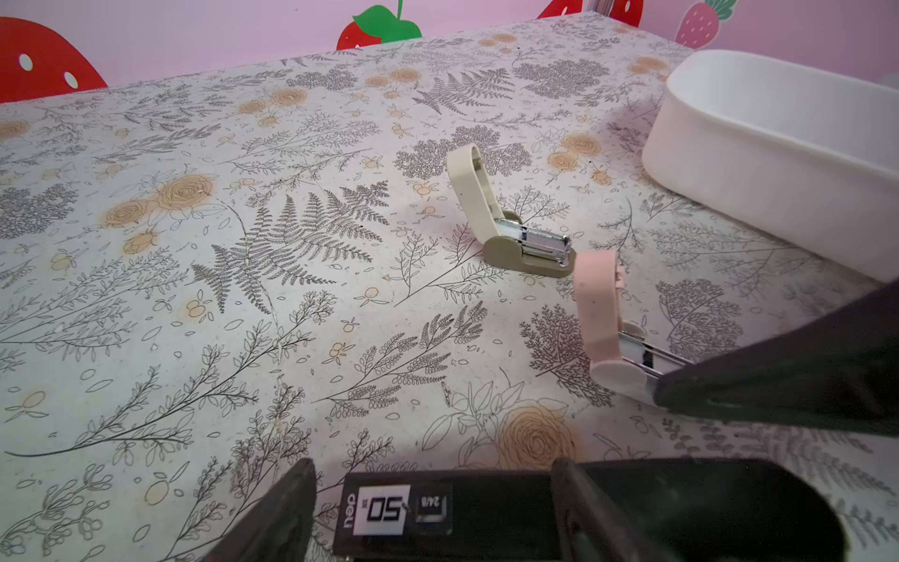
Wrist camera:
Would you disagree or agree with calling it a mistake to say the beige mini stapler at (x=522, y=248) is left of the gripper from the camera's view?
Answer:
agree
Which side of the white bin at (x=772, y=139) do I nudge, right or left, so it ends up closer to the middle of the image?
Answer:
right
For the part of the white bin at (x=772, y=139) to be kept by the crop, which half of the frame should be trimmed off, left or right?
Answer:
left
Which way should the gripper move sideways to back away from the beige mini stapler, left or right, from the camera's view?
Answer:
left
